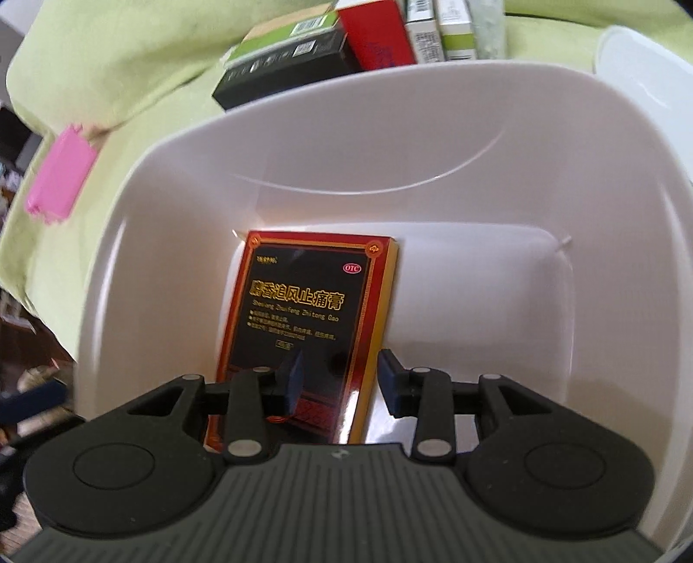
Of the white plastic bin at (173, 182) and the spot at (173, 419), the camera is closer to the spot at (173, 419).
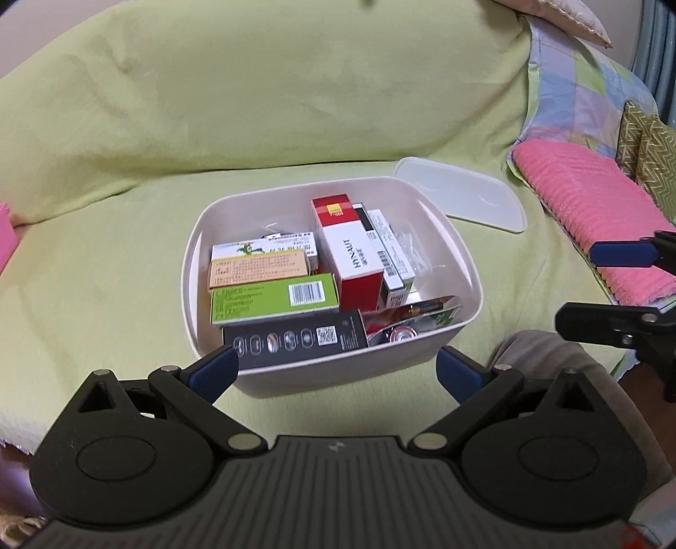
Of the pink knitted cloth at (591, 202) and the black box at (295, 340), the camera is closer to the black box.
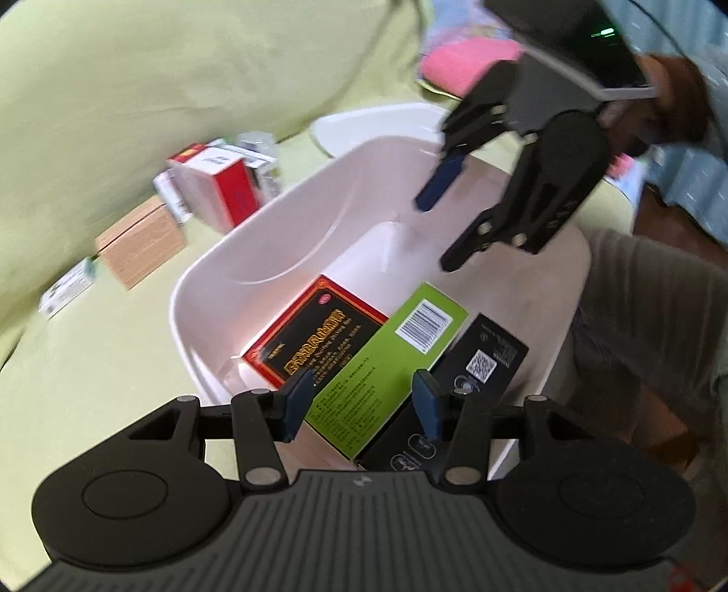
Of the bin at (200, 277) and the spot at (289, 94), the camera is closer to the bin at (200, 277).
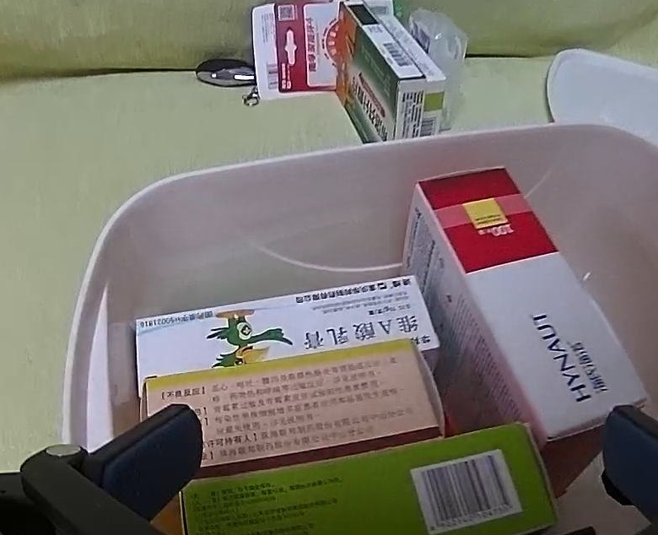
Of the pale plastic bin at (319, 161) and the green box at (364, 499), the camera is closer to the green box.
